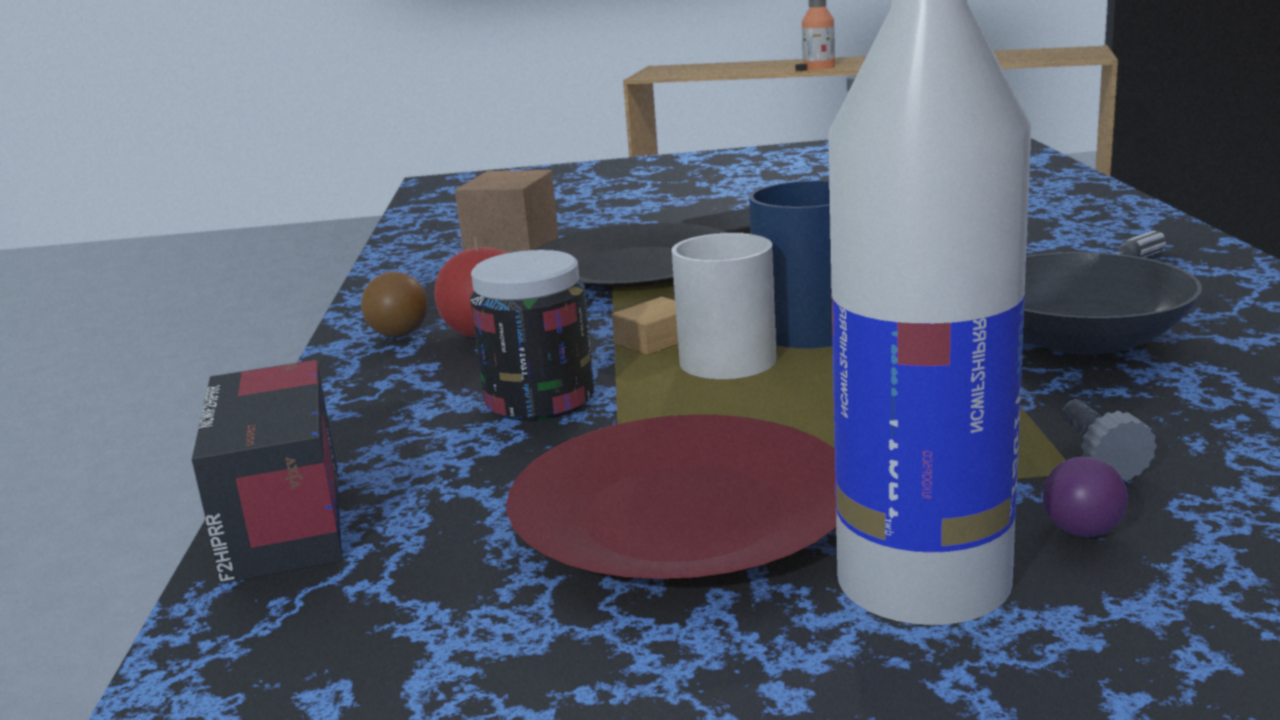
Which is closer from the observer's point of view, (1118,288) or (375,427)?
(375,427)

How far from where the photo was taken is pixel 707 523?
676mm

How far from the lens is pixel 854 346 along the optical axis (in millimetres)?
547

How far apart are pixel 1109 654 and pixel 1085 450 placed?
17.8cm

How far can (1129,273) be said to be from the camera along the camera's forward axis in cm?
94.2

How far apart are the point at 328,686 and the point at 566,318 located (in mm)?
328

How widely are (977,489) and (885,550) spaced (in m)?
0.053

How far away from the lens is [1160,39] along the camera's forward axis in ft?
8.654

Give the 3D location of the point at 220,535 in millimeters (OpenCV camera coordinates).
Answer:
(-230, 96, 654)

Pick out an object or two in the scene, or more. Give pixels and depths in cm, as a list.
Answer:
- plate (677,496): 70.9 cm
- block (646,326): 93.5 cm

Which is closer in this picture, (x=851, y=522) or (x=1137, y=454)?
(x=851, y=522)

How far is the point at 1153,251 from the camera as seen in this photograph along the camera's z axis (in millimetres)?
1079

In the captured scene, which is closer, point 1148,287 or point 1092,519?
point 1092,519

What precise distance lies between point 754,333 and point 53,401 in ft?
10.581

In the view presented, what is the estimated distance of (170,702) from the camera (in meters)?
0.565

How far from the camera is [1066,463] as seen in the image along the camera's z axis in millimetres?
634

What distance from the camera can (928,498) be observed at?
552mm

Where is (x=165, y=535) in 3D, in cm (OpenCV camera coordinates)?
(-107.0, 39.6, 268.3)
